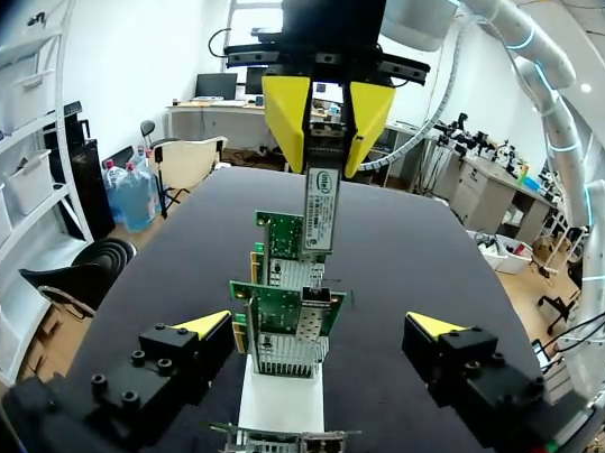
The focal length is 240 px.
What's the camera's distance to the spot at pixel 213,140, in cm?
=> The spot at pixel 213,140 has a depth from the camera of 126.1 centimetres.
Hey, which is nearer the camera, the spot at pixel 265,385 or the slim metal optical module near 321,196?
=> Measured from the camera, the closer of the spot at pixel 265,385 and the slim metal optical module near 321,196 is the slim metal optical module near 321,196.
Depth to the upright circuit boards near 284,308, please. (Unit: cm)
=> The distance from the camera to the upright circuit boards near 284,308 is 13.7 centimetres.
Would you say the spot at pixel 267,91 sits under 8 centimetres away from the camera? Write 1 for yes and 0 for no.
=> 0
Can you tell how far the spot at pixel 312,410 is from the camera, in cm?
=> In this image, the depth of the spot at pixel 312,410 is roughly 17.4 centimetres.
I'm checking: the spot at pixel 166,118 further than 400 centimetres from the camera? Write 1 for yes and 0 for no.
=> 0
